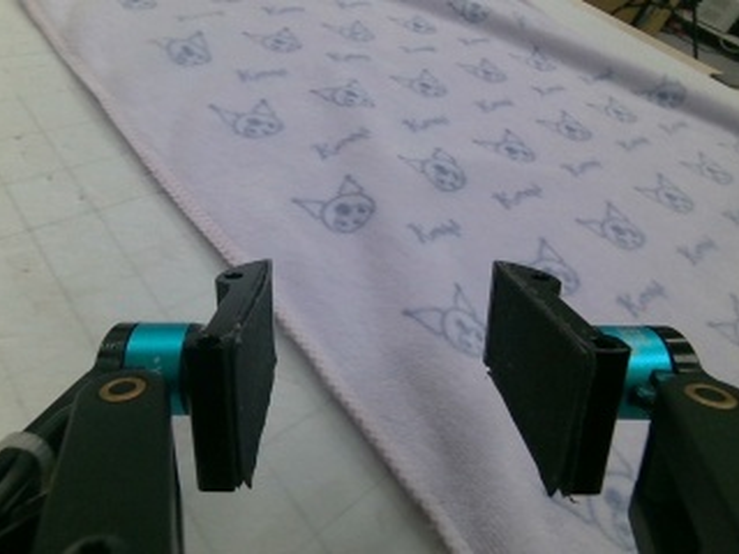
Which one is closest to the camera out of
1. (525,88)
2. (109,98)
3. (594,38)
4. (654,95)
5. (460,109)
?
(109,98)

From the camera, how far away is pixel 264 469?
0.118 m

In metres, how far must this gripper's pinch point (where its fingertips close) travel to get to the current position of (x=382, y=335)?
0.042

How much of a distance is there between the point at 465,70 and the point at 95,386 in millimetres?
292

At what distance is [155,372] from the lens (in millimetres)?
67

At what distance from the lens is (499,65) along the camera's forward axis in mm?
319

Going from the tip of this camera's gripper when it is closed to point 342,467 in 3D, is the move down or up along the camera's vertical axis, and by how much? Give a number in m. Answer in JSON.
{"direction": "down", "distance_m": 0.040}

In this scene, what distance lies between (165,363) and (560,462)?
0.060 metres

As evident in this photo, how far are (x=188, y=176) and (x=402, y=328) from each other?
0.314 ft

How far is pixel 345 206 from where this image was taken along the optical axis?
191 millimetres

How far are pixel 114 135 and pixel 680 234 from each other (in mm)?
248

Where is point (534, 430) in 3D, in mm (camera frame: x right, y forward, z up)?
(27, 84, -25)

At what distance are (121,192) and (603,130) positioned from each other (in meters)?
0.259

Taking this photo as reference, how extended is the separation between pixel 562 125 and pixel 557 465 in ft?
0.813

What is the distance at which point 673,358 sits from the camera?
78mm

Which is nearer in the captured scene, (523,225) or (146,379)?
(146,379)

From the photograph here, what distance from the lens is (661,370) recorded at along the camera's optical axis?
0.251ft

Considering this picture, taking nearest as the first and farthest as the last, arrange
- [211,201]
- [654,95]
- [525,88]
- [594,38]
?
[211,201]
[525,88]
[654,95]
[594,38]

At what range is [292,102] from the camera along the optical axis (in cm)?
23.1

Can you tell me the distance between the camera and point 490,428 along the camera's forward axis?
141mm

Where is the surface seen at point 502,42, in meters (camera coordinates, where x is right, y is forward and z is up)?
(0.090, 0.350, 0.161)

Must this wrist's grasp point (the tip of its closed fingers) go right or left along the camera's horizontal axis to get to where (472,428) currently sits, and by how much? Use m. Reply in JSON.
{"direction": "right", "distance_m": 0.027}

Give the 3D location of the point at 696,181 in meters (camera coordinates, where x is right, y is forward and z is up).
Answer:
(0.174, 0.281, 0.051)

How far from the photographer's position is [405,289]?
170 mm

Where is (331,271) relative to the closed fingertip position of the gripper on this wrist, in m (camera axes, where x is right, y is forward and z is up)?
(-0.014, 0.053, 0.009)

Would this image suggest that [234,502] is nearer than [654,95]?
Yes

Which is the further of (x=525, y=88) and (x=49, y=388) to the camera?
(x=525, y=88)
